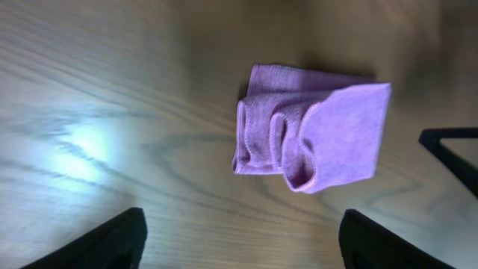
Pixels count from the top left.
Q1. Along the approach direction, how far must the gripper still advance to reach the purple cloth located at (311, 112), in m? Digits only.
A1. 0.157

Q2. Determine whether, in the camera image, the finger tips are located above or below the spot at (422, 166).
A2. below

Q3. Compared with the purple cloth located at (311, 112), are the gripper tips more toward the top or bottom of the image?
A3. bottom

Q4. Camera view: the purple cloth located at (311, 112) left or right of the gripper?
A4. right

